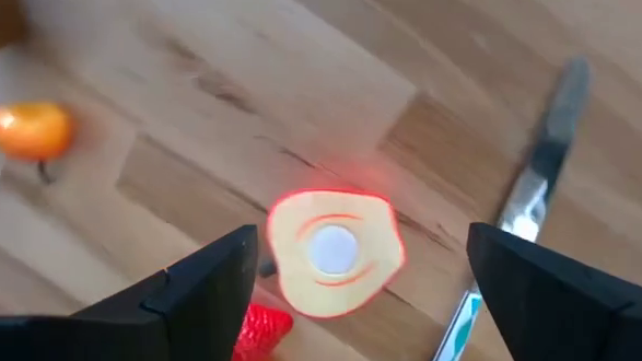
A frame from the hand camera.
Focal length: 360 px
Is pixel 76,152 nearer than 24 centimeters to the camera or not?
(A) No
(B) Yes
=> (B)
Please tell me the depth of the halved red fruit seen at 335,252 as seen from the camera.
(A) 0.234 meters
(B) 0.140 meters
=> (B)
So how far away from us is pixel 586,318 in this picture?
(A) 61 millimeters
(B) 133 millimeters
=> (A)
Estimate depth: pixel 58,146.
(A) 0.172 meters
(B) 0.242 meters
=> (A)
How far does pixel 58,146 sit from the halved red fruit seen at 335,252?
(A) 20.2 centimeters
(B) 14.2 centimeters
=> (B)
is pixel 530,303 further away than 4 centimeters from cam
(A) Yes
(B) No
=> (A)
